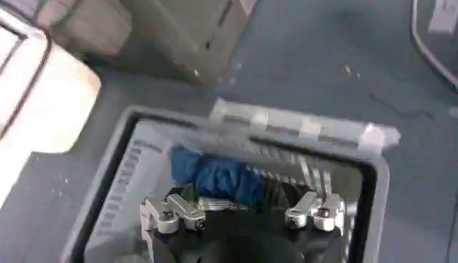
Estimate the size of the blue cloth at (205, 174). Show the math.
True size ≈ 21.2 cm
Opposite edges: (171, 166), (264, 189)
Size in the image = √((264 − 171)² + (189 − 166)²) = 96 px
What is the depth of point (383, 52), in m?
0.52
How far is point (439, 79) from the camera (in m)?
0.46
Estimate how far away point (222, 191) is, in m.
0.47
